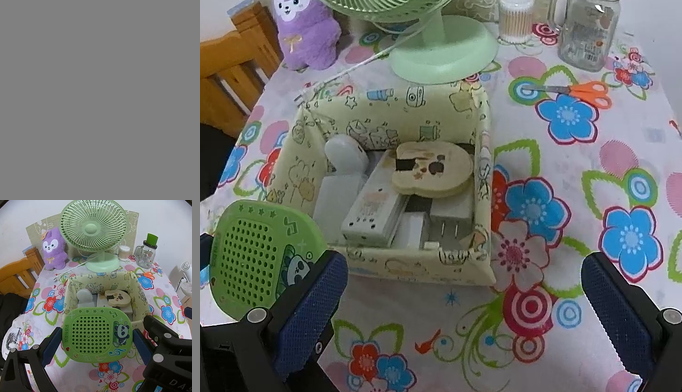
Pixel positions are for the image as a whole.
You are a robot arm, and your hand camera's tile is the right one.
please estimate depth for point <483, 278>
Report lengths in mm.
It's 217 millimeters away.
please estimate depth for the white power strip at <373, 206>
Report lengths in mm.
It's 254 millimeters away.
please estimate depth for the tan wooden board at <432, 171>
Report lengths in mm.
It's 268 millimeters away.
